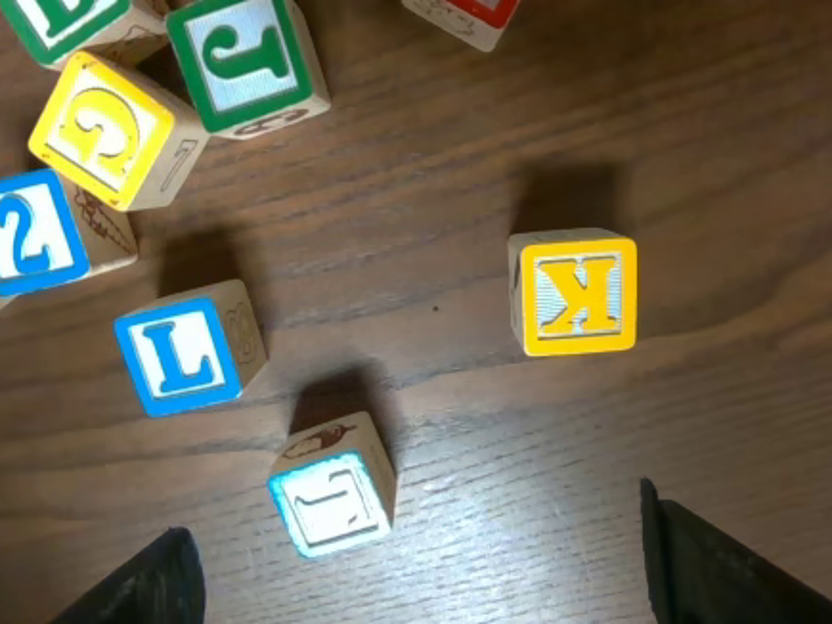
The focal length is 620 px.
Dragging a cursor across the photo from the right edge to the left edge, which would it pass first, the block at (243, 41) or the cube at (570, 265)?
the cube
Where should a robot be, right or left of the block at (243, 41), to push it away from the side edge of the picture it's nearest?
left
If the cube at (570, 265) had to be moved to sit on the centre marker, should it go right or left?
left
